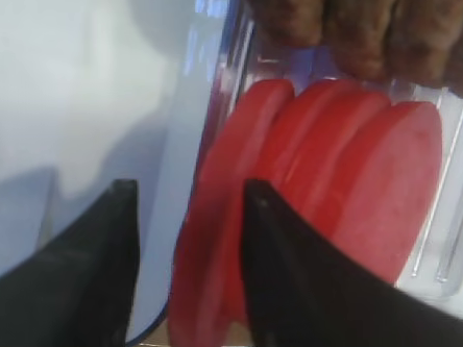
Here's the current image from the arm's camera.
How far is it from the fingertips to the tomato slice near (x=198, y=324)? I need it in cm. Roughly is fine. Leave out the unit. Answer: 3
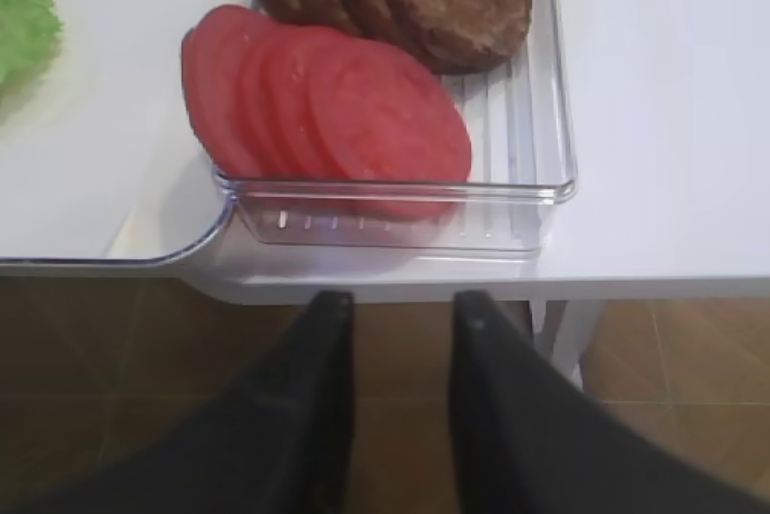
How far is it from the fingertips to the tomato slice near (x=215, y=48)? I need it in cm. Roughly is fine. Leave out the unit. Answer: 19
